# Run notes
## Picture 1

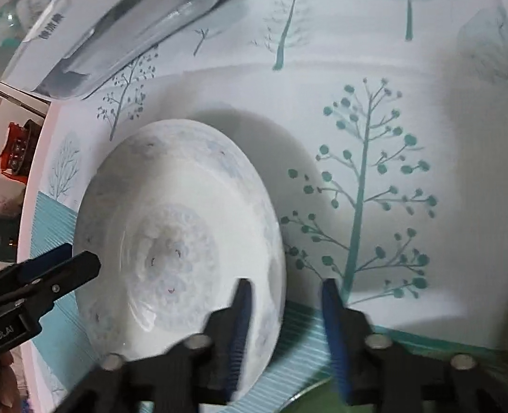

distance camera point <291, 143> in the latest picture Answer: 156 mm
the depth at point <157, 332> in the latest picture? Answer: 177 mm
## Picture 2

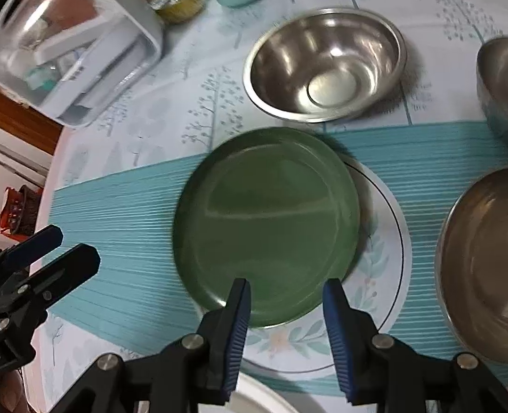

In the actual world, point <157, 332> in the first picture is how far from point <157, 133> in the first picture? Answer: 132 mm
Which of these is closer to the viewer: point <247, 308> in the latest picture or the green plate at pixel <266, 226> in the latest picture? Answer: Point <247, 308> in the latest picture
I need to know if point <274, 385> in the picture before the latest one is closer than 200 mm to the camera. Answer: Yes
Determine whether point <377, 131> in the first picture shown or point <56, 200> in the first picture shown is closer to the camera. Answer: Point <377, 131> in the first picture shown
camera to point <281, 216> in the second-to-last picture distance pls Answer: 153 mm
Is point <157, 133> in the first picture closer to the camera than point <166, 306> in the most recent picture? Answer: Yes
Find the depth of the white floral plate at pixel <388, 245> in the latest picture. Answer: 202 mm
